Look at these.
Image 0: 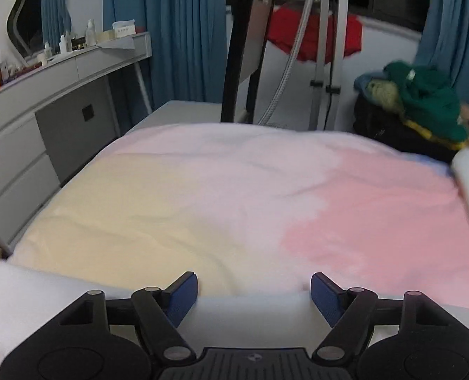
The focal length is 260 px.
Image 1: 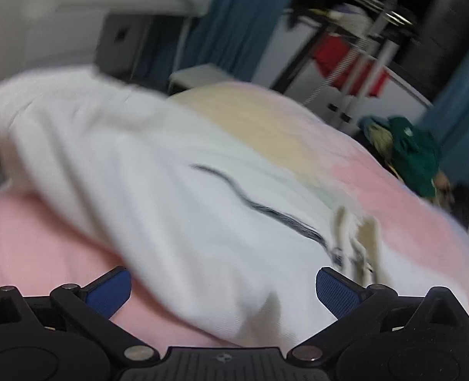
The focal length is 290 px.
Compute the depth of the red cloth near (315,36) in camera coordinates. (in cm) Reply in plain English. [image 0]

Somewhere near 84.1 cm.

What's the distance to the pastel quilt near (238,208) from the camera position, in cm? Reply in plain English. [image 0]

About 21.8 cm.

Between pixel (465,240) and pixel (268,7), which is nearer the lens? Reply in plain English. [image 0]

Pixel (465,240) is the nearer one.

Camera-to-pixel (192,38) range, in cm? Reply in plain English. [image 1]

Approximately 171.2 cm.

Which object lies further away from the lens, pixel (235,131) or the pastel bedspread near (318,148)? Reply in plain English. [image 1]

That's the pastel bedspread near (318,148).

